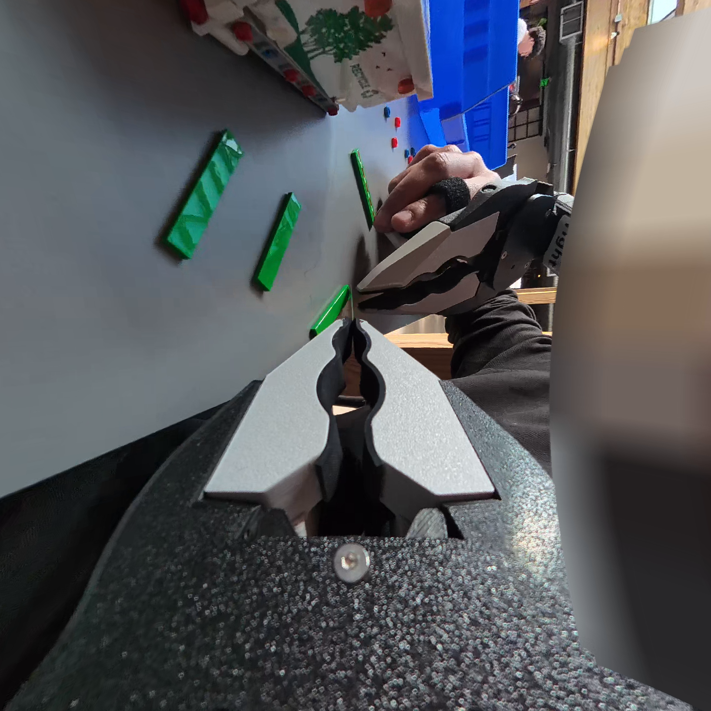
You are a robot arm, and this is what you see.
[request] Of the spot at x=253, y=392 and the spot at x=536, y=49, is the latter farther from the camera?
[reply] yep
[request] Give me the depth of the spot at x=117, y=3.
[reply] about 0.07 meters
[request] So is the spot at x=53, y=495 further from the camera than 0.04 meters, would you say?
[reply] yep
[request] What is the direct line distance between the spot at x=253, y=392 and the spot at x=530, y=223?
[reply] about 0.22 meters
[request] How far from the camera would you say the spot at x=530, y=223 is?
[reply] about 0.21 meters
